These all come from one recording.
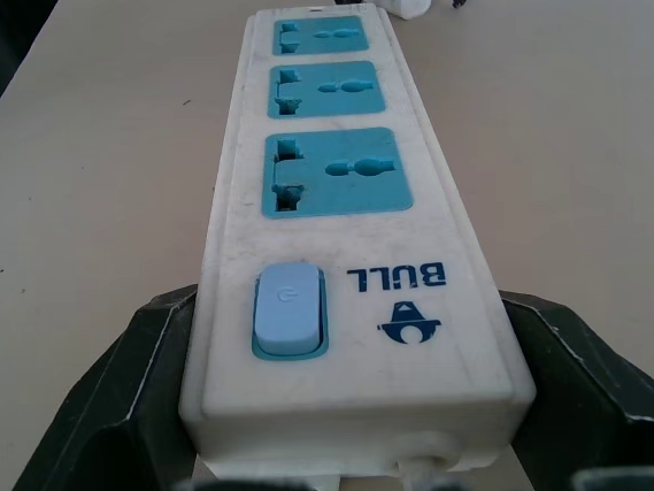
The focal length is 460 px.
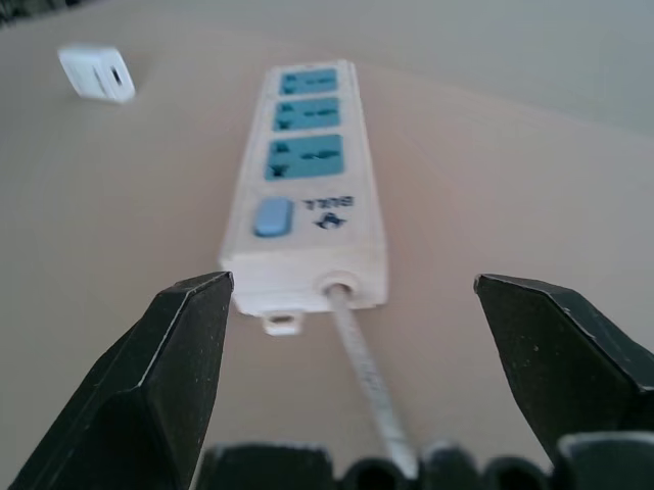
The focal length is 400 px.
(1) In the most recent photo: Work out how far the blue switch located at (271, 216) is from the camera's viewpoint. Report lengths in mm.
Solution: 166 millimeters
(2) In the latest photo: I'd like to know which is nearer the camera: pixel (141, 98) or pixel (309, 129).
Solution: pixel (309, 129)
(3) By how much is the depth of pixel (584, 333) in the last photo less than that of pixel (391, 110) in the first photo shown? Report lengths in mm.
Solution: 59 millimeters
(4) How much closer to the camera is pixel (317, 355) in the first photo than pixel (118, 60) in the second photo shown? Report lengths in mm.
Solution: 270 millimeters
